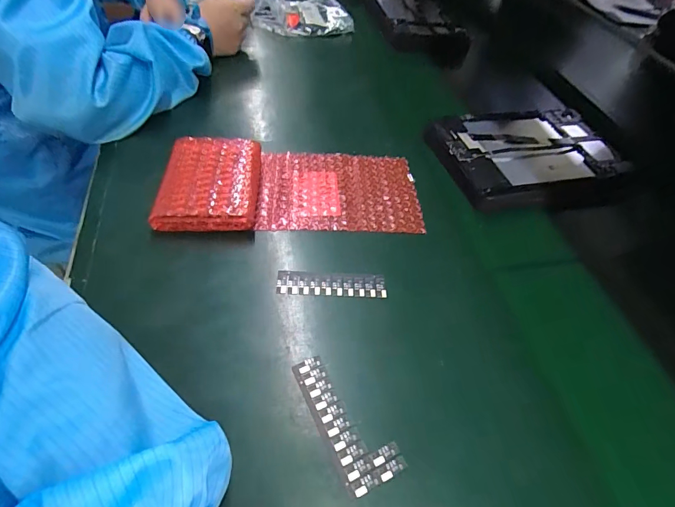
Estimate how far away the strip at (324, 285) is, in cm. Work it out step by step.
Endpoints: (276, 282), (386, 287)
Real size ~ 10.1 cm
Size in pixels = sqrt((386 - 276)**2 + (287 - 282)**2) = 110 px
Focal length ~ 380 px
Distance = focal length * real size / size in pixels = 380 * 10.1 / 110 = 34.9 cm
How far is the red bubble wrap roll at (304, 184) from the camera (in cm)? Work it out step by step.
Endpoints: (159, 186), (416, 188)
Real size ~ 27.9 cm
Size in pixels = sqrt((416 - 159)**2 + (188 - 186)**2) = 257 px
Distance = focal length * real size / size in pixels = 380 * 27.9 / 257 = 41.3 cm
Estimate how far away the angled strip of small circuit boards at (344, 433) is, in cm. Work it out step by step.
Endpoints: (314, 356), (379, 485)
Real size ~ 10.6 cm
Size in pixels = sqrt((379 - 314)**2 + (485 - 356)**2) = 144 px
Distance = focal length * real size / size in pixels = 380 * 10.6 / 144 = 28.0 cm
